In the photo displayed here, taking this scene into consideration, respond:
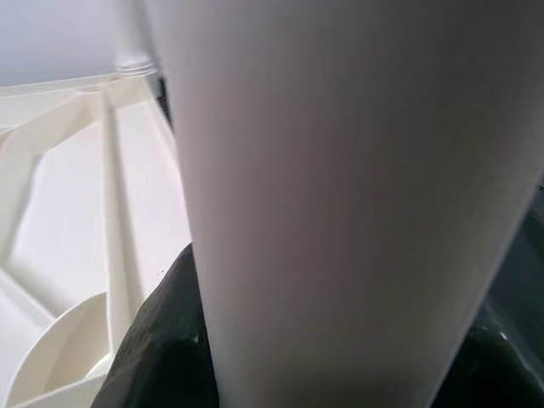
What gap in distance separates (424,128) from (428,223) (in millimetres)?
15

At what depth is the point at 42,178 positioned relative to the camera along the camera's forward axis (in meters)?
0.301

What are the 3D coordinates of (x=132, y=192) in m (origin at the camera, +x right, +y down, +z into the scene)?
(-0.107, -0.006, 0.263)

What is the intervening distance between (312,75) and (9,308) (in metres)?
0.192

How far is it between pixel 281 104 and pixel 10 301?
0.631ft

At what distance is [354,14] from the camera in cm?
4.3

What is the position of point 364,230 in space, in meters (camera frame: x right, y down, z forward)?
(0.014, 0.005, 0.053)

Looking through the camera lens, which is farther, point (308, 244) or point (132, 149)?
point (132, 149)

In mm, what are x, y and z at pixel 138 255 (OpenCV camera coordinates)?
(-76, 31, 195)

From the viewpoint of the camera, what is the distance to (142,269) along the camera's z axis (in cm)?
18.4

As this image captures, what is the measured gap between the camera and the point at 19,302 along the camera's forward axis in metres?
0.171

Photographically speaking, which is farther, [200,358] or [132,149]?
[132,149]

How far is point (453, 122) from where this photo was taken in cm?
4.7

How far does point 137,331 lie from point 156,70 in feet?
1.472

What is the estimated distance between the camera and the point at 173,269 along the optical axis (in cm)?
7.1

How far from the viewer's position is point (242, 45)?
0.155 ft

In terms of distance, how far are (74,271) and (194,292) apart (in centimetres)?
16.2

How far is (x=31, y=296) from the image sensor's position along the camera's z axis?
0.574 feet

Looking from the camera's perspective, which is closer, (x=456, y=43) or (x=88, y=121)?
(x=456, y=43)

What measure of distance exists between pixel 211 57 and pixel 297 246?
0.104ft

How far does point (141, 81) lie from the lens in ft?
1.435
